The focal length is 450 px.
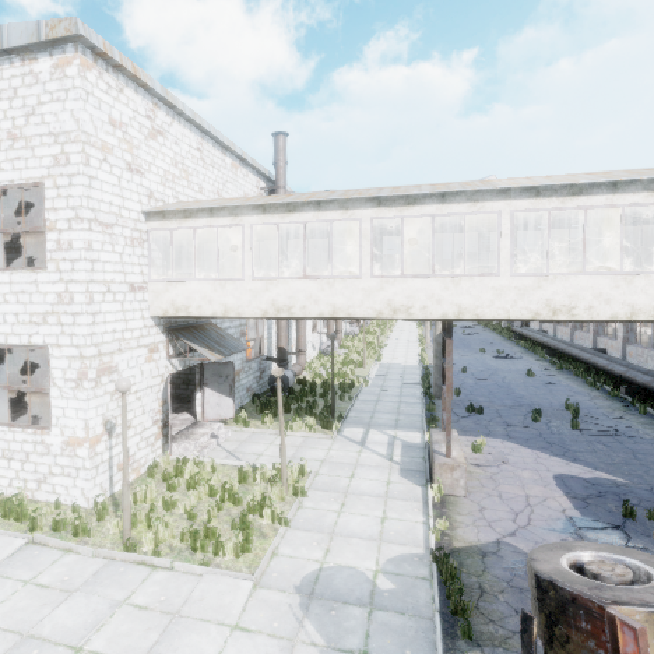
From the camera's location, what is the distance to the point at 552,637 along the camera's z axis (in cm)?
402

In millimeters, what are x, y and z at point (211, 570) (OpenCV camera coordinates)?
(-2132, 4431, 8188)

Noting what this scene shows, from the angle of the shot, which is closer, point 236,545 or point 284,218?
point 236,545

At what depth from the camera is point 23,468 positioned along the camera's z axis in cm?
1081

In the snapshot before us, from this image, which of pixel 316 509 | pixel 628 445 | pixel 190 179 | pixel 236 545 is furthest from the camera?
pixel 628 445

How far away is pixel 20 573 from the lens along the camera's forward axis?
802 cm

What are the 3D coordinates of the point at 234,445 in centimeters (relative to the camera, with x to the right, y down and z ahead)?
(-320, 398, 1509)

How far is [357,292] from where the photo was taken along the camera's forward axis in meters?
11.5

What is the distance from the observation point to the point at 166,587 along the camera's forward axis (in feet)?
25.8

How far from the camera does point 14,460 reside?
10.8 metres

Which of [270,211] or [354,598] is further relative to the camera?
[270,211]

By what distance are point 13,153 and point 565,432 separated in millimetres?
19427

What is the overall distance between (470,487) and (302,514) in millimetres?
4679

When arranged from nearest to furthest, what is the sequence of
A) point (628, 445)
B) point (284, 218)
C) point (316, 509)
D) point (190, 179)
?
point (316, 509), point (284, 218), point (190, 179), point (628, 445)

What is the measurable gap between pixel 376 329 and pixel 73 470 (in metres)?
48.1

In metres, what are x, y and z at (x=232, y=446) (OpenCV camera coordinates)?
(-3.22, 3.99, 14.95)

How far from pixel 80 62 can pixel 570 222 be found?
13767mm

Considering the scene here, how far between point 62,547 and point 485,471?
1089 cm

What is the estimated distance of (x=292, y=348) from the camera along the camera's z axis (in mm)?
28487

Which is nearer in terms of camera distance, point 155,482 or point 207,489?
point 207,489

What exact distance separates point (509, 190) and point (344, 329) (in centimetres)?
3921

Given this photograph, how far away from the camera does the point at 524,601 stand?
804cm

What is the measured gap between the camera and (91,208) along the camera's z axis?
10.2 metres
